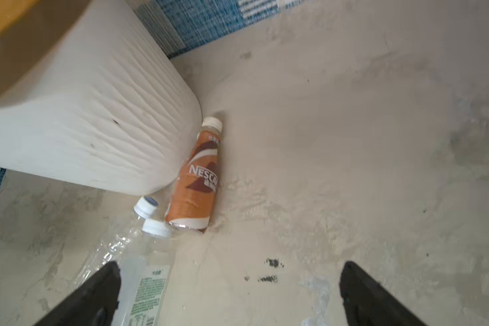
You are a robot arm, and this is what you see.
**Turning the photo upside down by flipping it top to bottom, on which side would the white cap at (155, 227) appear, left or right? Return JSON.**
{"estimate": "left"}

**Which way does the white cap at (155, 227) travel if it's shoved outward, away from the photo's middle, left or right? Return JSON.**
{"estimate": "left"}

